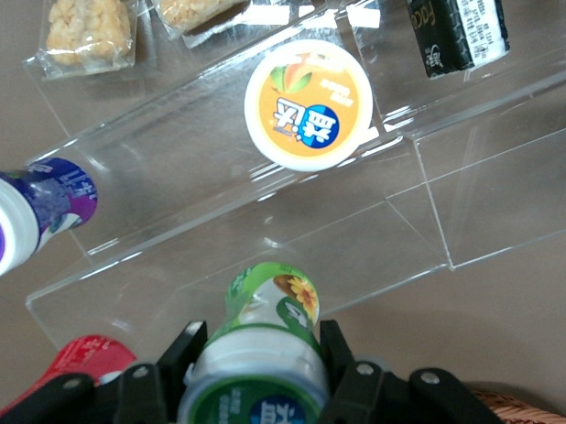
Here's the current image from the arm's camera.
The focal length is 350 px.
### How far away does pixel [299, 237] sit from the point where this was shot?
about 191 millimetres

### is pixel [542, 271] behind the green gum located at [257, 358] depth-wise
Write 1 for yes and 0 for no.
1

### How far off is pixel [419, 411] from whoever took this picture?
about 94 millimetres

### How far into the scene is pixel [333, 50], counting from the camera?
about 142 millimetres

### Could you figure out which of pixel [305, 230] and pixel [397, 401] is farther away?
pixel [305, 230]

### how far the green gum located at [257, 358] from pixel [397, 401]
about 42 millimetres

